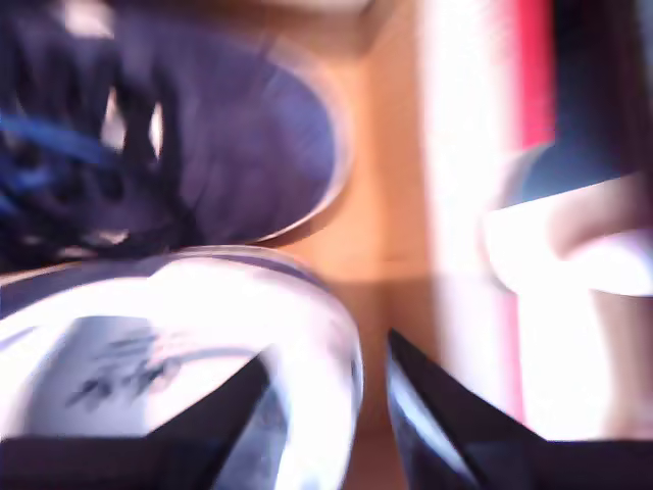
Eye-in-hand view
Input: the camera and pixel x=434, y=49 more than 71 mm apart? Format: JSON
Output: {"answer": true}
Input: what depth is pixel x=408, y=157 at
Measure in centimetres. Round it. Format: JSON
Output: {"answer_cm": 20}
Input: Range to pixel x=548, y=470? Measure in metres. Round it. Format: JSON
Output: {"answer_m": 0.05}
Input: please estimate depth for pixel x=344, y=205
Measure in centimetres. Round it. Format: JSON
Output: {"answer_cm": 23}
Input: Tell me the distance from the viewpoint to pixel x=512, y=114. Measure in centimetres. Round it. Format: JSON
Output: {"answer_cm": 13}
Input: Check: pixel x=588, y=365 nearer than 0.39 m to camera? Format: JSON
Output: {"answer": true}
